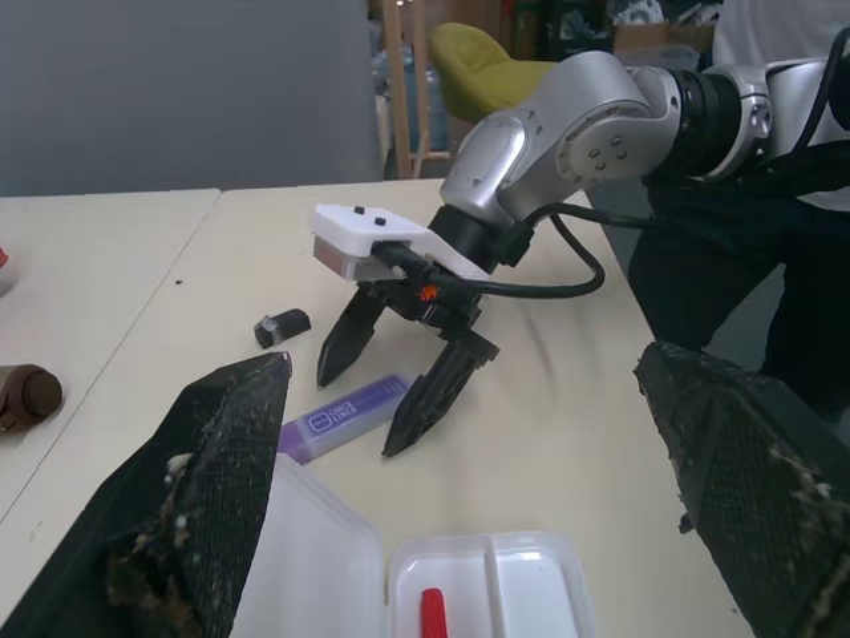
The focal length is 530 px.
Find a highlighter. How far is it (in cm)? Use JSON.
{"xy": [319, 423], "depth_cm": 30.1}
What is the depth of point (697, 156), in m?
0.293
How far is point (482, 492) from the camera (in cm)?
27.4
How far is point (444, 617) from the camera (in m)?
0.223
